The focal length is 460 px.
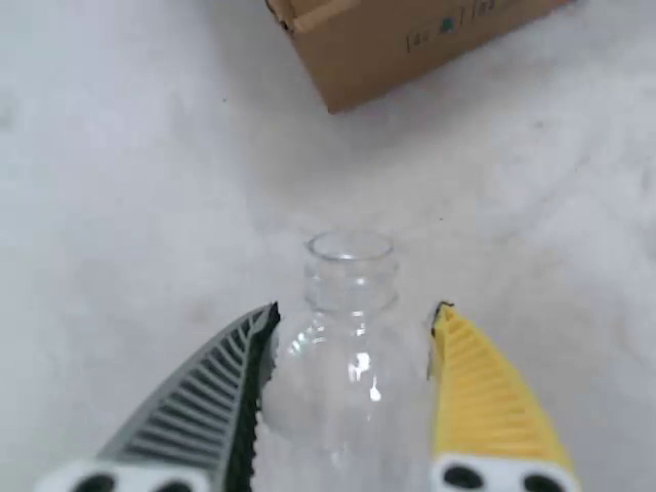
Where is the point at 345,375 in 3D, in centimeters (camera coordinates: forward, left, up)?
(12.2, -0.4, -3.4)

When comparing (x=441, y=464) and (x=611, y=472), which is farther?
(x=611, y=472)

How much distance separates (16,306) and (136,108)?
0.10 m

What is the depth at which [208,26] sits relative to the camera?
0.20m

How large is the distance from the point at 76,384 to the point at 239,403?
0.415 feet

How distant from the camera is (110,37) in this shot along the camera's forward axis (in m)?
0.21

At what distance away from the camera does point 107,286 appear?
189 millimetres

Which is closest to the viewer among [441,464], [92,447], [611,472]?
[441,464]

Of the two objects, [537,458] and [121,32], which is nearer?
[537,458]

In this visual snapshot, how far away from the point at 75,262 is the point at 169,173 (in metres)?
0.05

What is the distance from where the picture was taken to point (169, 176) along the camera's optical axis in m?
0.19

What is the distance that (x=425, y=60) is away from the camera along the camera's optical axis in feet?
0.56

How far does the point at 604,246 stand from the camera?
0.15m

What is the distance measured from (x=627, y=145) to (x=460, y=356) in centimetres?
10.4

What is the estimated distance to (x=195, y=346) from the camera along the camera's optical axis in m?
0.18

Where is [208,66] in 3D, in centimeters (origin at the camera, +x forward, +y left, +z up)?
(19.6, 5.1, 7.6)

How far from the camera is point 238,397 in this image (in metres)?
0.09

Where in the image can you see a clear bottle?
[351, 262]
